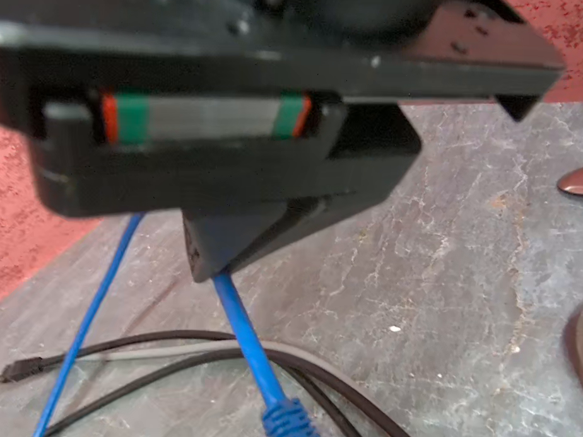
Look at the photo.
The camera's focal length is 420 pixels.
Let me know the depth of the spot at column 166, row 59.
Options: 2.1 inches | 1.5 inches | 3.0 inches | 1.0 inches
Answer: 2.1 inches
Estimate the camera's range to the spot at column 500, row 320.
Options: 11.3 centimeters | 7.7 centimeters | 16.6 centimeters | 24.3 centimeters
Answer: 24.3 centimeters
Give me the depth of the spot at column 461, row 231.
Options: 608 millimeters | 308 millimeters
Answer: 308 millimeters
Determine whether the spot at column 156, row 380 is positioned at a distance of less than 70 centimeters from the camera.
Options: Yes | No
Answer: Yes
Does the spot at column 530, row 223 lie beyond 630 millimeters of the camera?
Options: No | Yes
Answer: No
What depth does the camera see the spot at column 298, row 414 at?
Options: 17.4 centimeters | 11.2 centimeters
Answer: 11.2 centimeters
